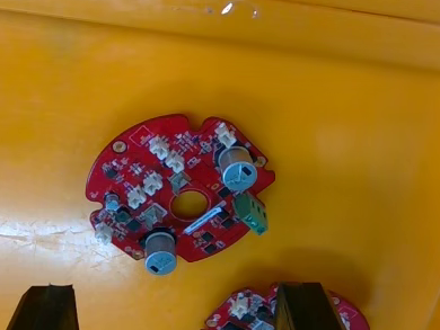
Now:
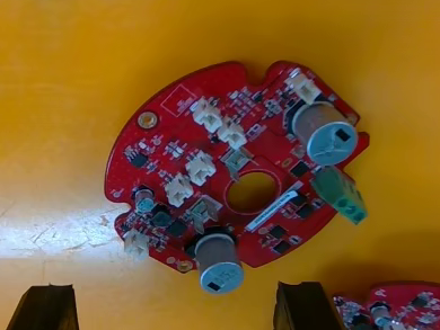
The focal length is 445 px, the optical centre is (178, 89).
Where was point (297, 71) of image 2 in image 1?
[223, 124]
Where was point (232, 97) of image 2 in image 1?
[178, 137]
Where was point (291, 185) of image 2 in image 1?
[218, 203]
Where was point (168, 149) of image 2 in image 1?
[132, 168]
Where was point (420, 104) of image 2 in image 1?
[312, 155]
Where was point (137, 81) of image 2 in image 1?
[116, 119]
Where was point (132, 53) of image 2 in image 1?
[115, 100]
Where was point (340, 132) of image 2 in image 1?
[245, 168]
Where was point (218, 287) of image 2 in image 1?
[157, 270]
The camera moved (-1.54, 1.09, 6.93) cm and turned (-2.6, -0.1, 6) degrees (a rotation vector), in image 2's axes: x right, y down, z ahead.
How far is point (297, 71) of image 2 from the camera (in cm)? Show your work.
In image 1: (223, 124)
Lens distortion: small
With the camera's turn undone = (223, 124) rotated by (2.6, 0.1, -6) degrees = (226, 99)
Disparity in x = 226 - 297 = -71 px
Pixels from centre = 226 - 178 = 48 px
Depth = (focal length × move right - pixels from centre × move ahead) / disparity = (445 × (-1.54) - 48 × 6.93) / (-71) = (-685.3 - 332.64) / (-71) = -1017.94 / (-71) = 14.3 cm
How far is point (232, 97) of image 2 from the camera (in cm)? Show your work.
In image 1: (178, 137)
Lens distortion: small
With the camera's turn undone = (178, 137) rotated by (2.6, 0.1, -6) degrees = (183, 116)
Disparity in x = 183 - 232 = -49 px
Pixels from centre = 183 - 178 = 5 px
Depth = (focal length × move right - pixels from centre × move ahead) / disparity = (445 × (-1.54) - 5 × 6.93) / (-49) = (-685.3 - 34.65) / (-49) = -719.95 / (-49) = 14.7 cm
